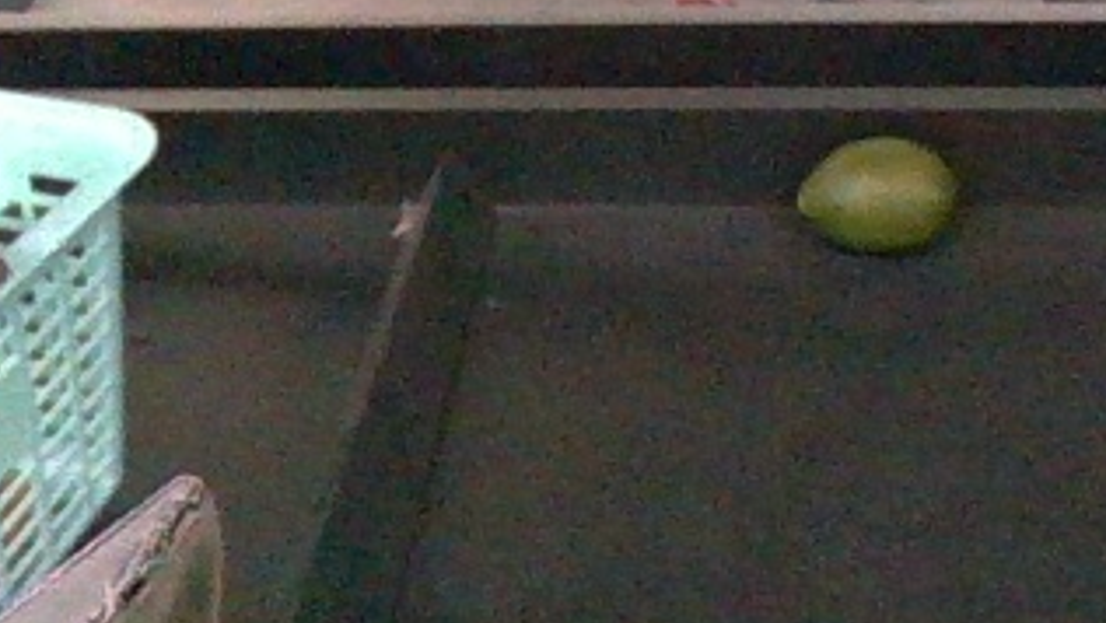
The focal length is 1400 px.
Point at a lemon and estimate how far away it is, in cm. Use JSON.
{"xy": [880, 194], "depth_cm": 81.3}
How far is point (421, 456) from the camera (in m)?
0.678
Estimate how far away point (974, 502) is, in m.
0.661
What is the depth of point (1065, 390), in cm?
72.9
